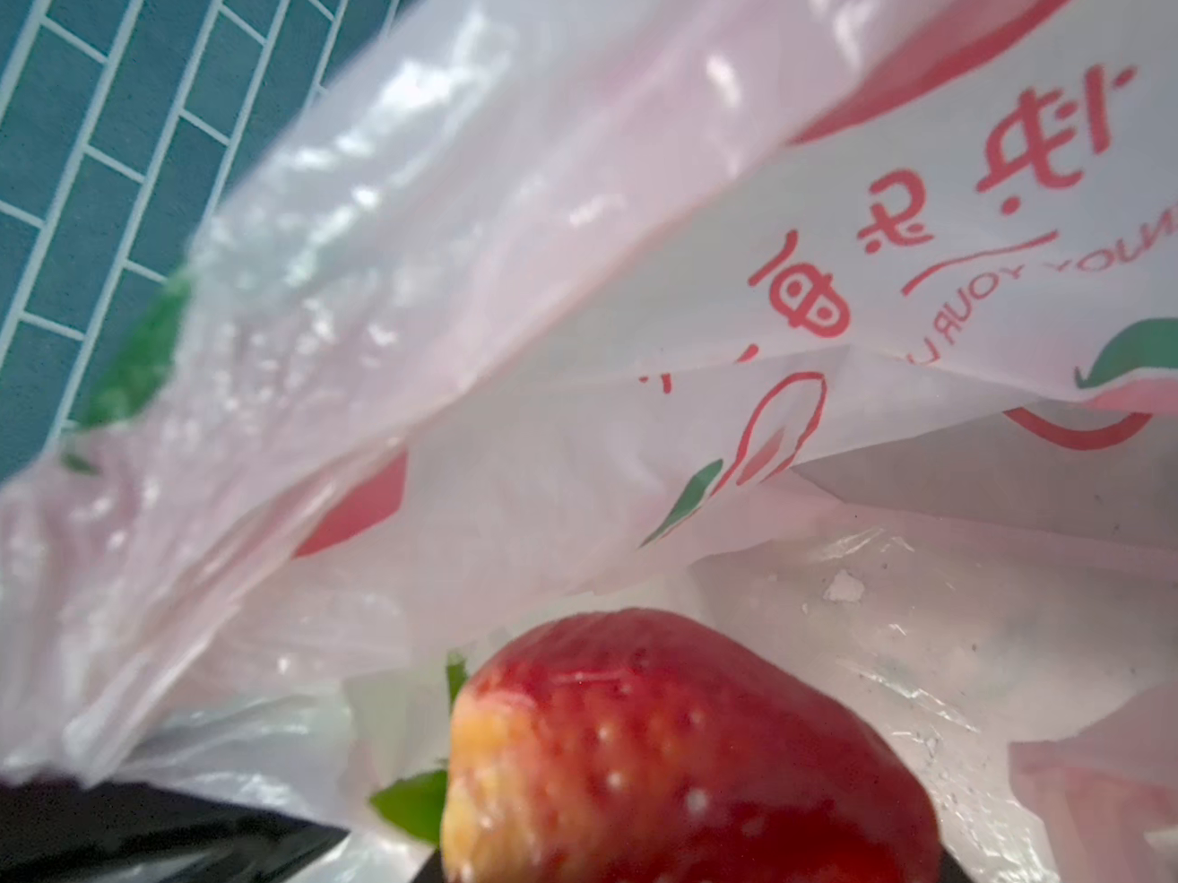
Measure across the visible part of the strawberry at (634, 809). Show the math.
Actual span ~ 5.5 cm
Edges: (446, 809), (933, 809)
Span in pixels = 933 - 446 = 487 px
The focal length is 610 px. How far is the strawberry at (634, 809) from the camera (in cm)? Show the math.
Distance = focal length * actual span / span in pixels = 610 * 5.5 / 487 = 6.9 cm
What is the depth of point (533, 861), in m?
0.07
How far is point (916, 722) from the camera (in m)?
0.23
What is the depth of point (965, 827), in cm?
21.6
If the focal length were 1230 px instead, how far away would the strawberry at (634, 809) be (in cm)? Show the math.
Distance = focal length * actual span / span in pixels = 1230 * 5.5 / 487 = 13.9 cm
